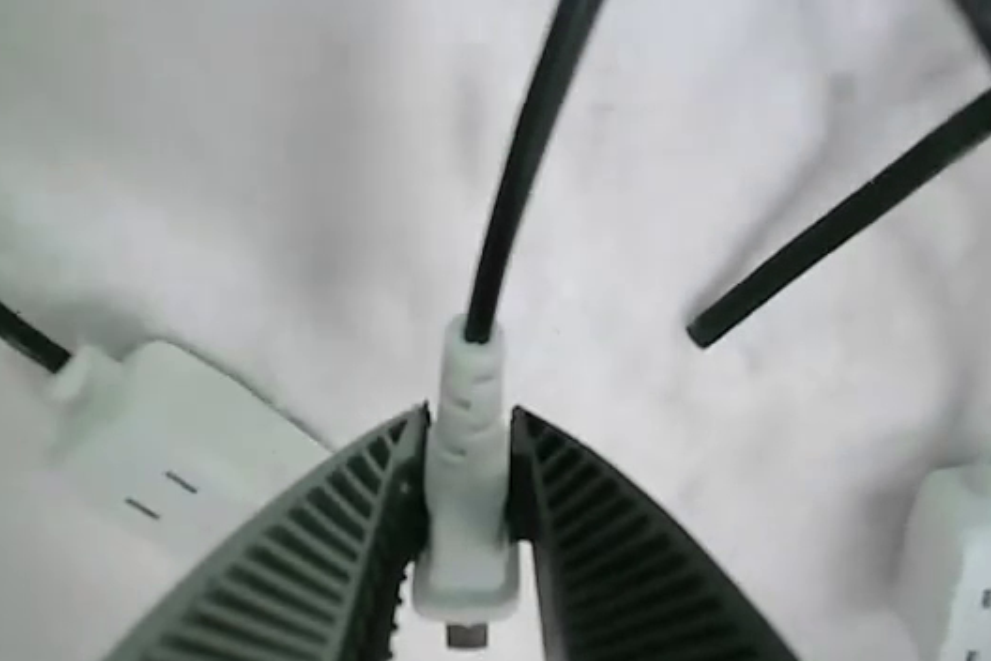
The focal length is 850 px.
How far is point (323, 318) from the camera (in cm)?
15.6
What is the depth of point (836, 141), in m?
0.13
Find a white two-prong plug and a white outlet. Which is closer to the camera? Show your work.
White two-prong plug: pixel (464, 511), depth ≈ 11.5 cm
White outlet: pixel (169, 462), depth ≈ 15.5 cm
Depths: 11.5 < 15.5
Closer to the camera: white two-prong plug
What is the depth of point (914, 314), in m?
0.15
